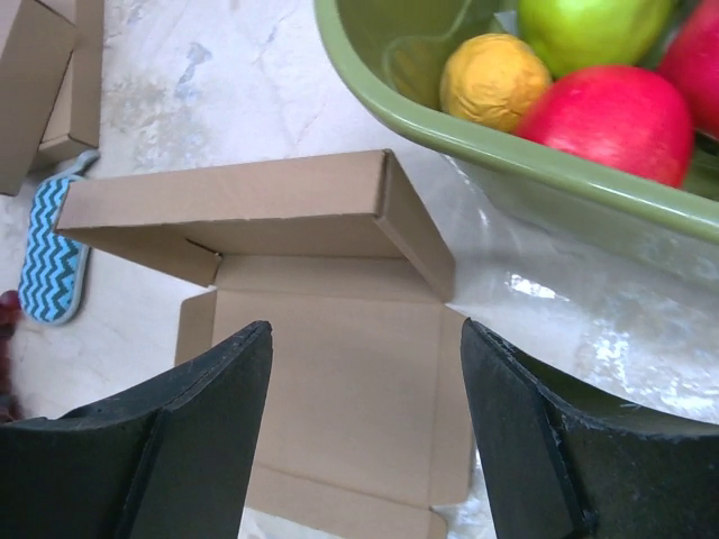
In camera coordinates, pixel (231,240) has a depth of 31 cm.
Seen from the camera, pixel (392,208) lies at a depth of 18 cm.
From the lens, pixel (436,201) is about 30 cm away.
From the lens, pixel (383,130) is about 33 cm away.
Of pixel (406,87) and pixel (492,367), the camera is farther from pixel (406,87).
Along the camera's viewing axis, pixel (539,107) is 20 cm out.
